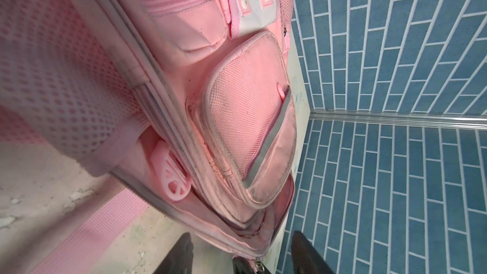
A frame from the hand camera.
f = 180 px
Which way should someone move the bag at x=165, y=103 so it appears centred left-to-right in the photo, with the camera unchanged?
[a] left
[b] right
b

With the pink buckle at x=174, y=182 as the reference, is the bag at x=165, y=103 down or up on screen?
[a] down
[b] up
b

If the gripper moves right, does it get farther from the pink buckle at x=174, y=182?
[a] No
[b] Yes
b

